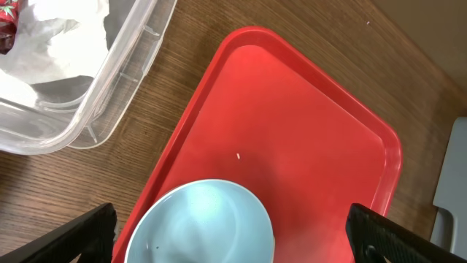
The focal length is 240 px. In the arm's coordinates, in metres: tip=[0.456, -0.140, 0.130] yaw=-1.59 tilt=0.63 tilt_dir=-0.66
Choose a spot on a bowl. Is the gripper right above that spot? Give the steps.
Bowl: pixel (191, 219)
Spot straight below the gripper: (173, 172)
Error right in the picture ≈ 0.017 m
Error up in the picture ≈ -0.045 m
Picture right, in the arm's axes = (cos(yaw), sin(yaw)) = (cos(-1.59), sin(-1.59)) = (-0.019, -1.000)
Picture up, in the arm's axes = (-sin(yaw), cos(yaw)) = (1.000, -0.019)
Move = error right * picture right + error up * picture up = 0.017 * (-0.019, -1.000) + (-0.045) * (1.000, -0.019) = (-0.045, -0.016) m
Goal = tip + move = (0.456, -0.140) + (-0.045, -0.016) = (0.411, -0.156) m
Distance to move = sqrt((-0.045)^2 + (-0.016)^2) = 0.048 m
Lined up (within 0.02 m)? 0.048 >= 0.02, so no
